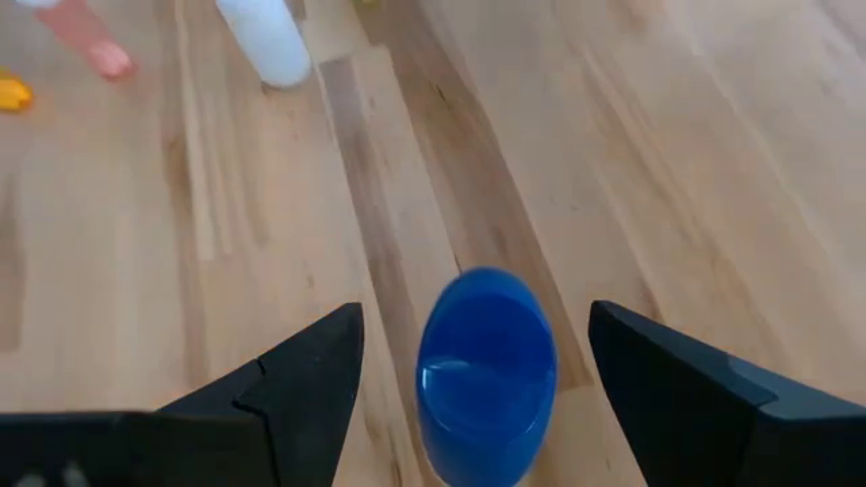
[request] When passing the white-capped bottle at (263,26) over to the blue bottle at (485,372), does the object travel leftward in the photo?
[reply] no
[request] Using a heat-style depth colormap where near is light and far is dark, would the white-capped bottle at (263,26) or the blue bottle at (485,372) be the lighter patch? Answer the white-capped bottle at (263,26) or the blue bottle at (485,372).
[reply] the blue bottle
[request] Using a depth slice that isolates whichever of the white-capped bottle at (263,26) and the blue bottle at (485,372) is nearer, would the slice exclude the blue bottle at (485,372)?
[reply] no
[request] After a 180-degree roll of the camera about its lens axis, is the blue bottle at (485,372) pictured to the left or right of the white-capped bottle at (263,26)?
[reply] left
